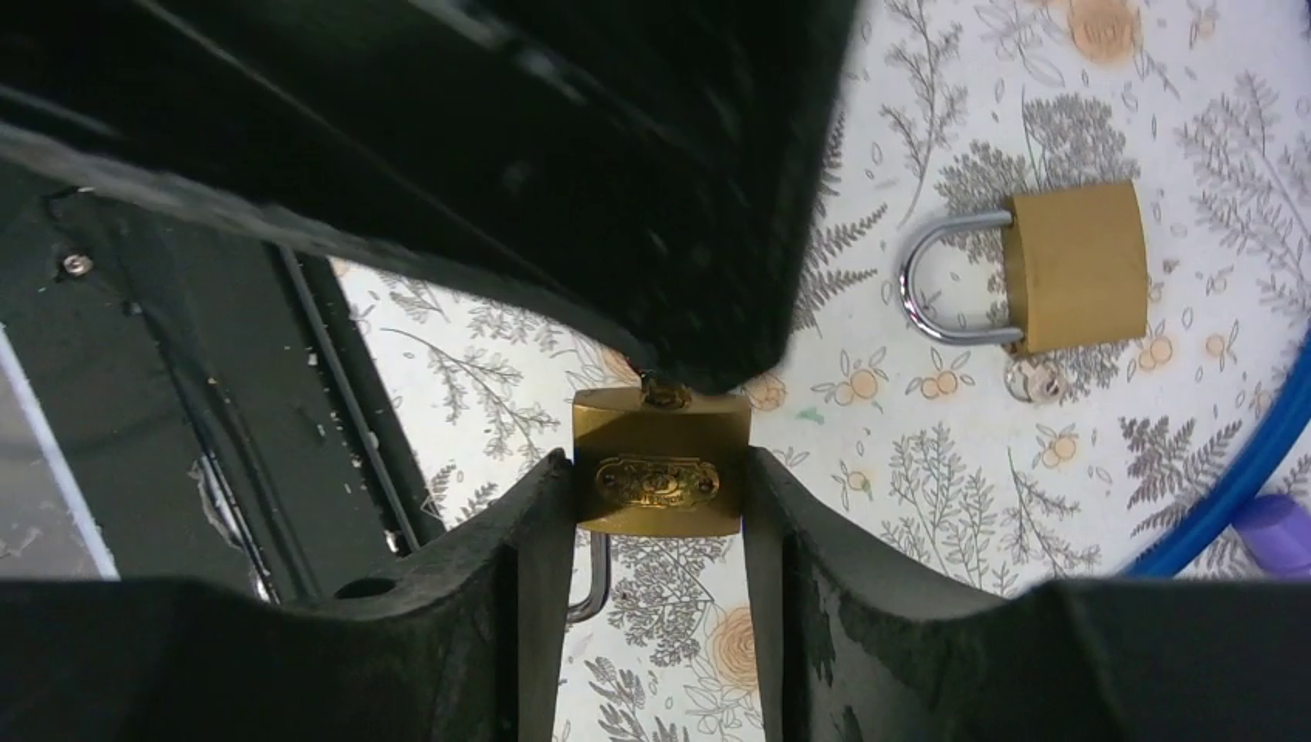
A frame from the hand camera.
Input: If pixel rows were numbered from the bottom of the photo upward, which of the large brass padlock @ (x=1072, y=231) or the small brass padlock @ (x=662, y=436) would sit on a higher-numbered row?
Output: the large brass padlock
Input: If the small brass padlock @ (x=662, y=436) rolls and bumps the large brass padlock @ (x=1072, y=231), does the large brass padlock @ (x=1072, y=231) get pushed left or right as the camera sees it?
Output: right
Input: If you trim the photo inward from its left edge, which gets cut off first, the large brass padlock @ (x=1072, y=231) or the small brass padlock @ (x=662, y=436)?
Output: the small brass padlock
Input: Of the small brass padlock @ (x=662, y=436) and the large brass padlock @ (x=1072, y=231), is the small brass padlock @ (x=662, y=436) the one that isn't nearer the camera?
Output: no
